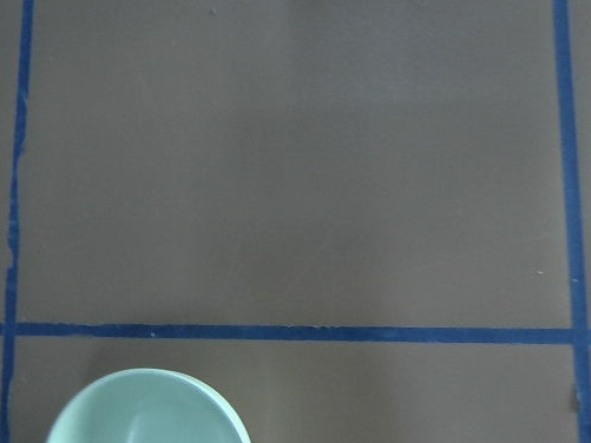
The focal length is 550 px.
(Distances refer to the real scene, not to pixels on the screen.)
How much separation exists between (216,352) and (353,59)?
232mm

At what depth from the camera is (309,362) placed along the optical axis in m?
0.379

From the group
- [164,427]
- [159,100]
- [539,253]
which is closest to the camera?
[539,253]

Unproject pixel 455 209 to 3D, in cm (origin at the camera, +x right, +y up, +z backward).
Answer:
(10.9, 0.8, -36.9)

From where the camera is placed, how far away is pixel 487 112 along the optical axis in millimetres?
370

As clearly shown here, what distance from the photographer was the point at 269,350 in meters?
0.384

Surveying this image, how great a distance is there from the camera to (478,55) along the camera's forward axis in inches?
14.72

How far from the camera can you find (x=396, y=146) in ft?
1.243

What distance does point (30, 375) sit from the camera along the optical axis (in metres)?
0.412

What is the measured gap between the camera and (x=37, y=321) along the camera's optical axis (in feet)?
1.357

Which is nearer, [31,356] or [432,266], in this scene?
[432,266]

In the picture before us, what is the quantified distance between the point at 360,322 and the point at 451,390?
0.241 ft

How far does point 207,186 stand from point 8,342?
19.1 centimetres

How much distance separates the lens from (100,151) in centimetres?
41.5

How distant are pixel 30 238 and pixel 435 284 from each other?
0.302 m

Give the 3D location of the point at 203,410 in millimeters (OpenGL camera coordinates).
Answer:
(-62, -127, -373)

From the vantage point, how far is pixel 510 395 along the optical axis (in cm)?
35.5

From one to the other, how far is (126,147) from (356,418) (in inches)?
10.08

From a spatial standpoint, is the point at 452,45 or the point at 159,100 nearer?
the point at 452,45

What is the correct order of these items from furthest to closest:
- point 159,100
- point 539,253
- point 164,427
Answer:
point 159,100, point 164,427, point 539,253

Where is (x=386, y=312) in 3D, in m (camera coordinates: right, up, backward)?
(0.062, -0.062, -0.372)

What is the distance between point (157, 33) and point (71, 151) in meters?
0.112

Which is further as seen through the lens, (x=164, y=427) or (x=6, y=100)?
(x=6, y=100)
